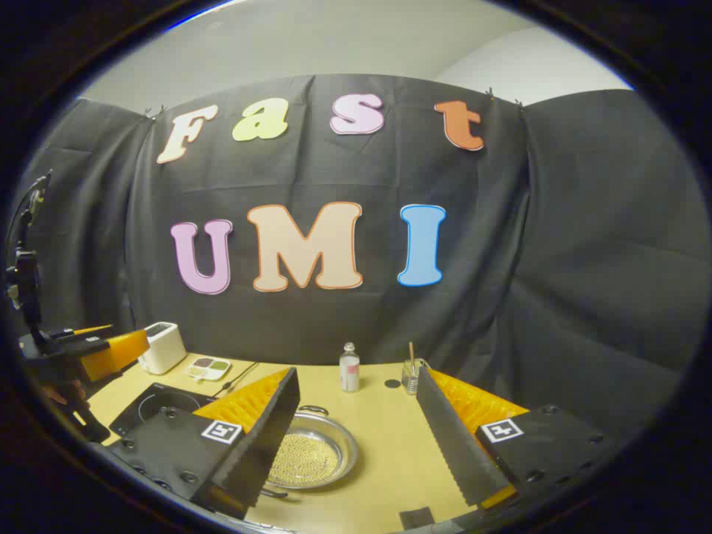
- Not the pixel distance, the real one: how far is the spot at pixel (x=443, y=142) from the yellow table near (x=383, y=437)?
A: 106.5 centimeters
B: 62.2 centimeters
- A
- Estimate how far from the lens the yellow table near (x=383, y=437) is.
A: 137.1 centimeters
B: 44.3 centimeters
C: 77.9 centimeters
- B
- From the camera, how far is the spot at pixel (x=333, y=132)?
A: 129.8 centimeters
B: 457.4 centimeters
C: 69.1 centimeters
D: 243.7 centimeters
- C
- Camera-to-spot at pixel (x=443, y=142) range?
A: 110.3 centimeters
B: 72.0 centimeters
- B
- depth of the spot at pixel (x=466, y=304) relative to the spot at pixel (x=557, y=328), how much more
A: 13.8 centimeters
B: 6.7 centimeters
C: 28.1 centimeters
- C
- Depth to the spot at pixel (x=168, y=193), please.
A: 111.7 centimeters
B: 67.7 centimeters
C: 41.1 centimeters
- B
